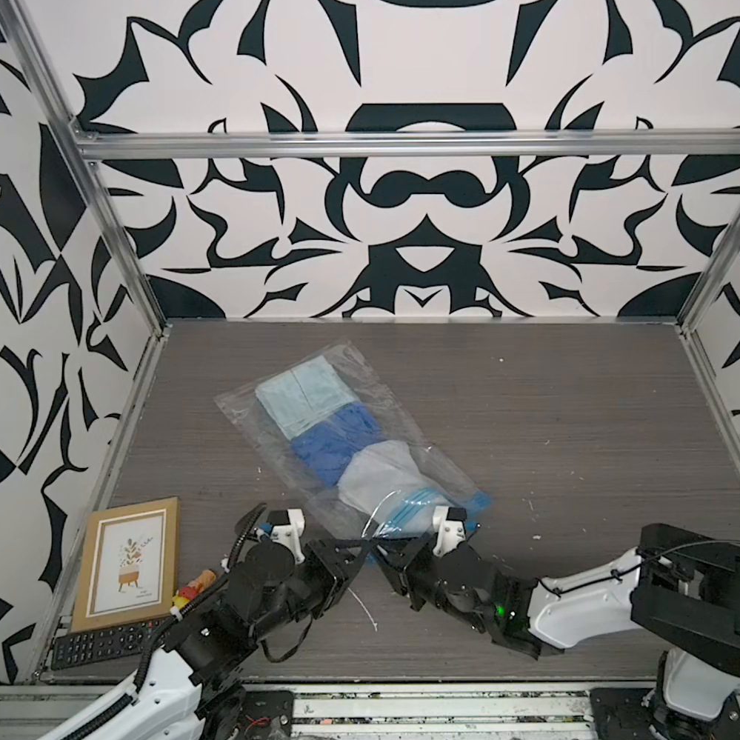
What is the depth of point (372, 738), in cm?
74.6
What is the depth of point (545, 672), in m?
0.80
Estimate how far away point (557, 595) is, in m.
0.60
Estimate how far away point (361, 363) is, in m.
1.14
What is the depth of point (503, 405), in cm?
110.5
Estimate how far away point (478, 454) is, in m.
1.02
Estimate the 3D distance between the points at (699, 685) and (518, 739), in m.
0.28
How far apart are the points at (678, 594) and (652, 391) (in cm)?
67.6
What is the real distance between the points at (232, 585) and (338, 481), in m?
0.33
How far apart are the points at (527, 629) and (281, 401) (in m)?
0.61
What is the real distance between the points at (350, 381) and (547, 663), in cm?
59.1
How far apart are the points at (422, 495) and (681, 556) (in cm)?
38.8
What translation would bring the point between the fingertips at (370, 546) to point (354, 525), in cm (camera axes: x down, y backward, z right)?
-2.8, -0.7, -2.3
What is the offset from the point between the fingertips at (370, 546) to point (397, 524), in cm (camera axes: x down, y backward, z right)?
-3.0, -0.9, 4.0
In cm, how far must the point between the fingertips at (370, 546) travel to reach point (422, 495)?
10.7
